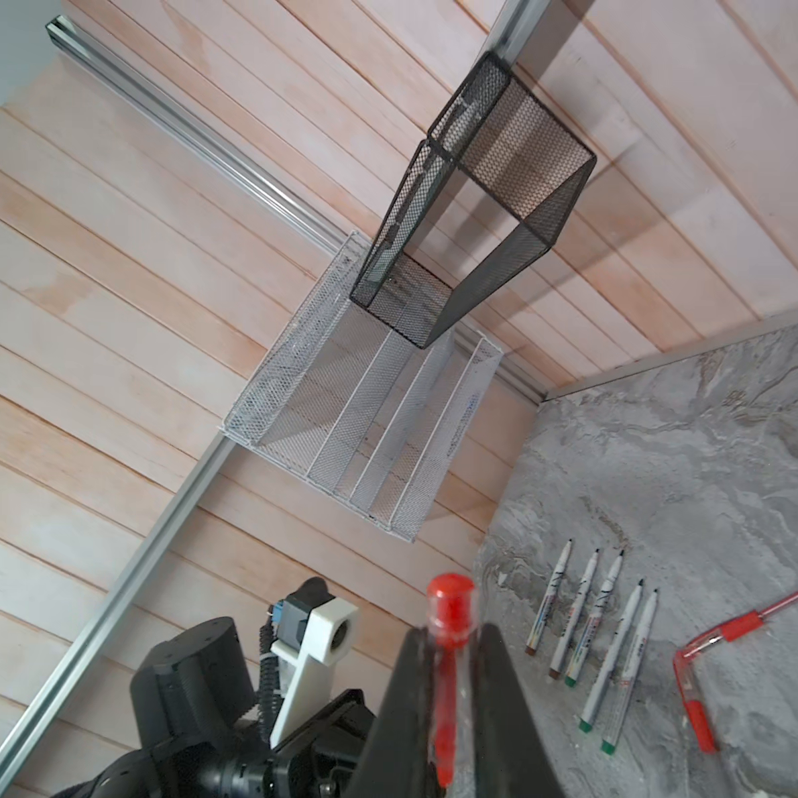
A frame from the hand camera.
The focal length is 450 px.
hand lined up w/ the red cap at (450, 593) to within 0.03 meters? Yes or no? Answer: yes
